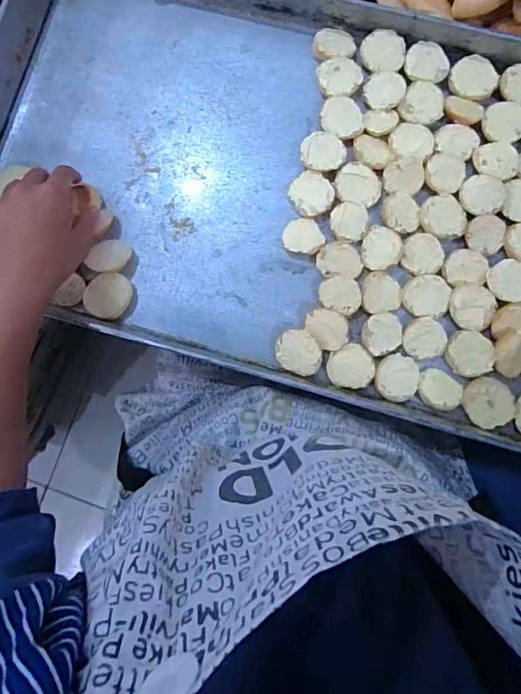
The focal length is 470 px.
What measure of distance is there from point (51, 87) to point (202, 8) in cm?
18.4

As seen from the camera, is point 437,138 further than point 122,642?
Yes

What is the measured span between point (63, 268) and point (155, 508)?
0.757 feet

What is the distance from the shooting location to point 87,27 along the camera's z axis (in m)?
0.458

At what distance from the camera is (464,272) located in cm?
43.6

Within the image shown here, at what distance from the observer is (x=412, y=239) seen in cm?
43.5

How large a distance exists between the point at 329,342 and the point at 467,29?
323mm

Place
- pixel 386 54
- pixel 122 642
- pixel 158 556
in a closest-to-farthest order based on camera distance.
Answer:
pixel 122 642
pixel 158 556
pixel 386 54

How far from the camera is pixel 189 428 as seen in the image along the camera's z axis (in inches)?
17.78

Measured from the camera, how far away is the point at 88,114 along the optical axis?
0.466 metres

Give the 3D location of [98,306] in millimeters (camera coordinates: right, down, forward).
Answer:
(-152, -43, 453)

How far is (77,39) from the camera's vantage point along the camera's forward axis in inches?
18.11

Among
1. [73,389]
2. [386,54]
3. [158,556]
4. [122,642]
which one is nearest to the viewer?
[122,642]

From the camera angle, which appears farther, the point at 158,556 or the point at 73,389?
the point at 73,389

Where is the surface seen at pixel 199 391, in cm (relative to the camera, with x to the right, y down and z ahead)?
(-6.0, 3.8, 49.6)

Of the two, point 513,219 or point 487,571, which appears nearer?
point 487,571

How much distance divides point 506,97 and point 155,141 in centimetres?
35.7

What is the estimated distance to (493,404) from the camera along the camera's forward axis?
434 millimetres

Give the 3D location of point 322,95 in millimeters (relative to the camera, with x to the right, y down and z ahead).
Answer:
(64, -260, 441)

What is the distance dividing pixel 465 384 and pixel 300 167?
26.1 centimetres

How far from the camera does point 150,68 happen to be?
0.454 metres

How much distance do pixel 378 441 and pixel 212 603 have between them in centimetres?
21.9

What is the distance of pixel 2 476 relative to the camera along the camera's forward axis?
36.8cm
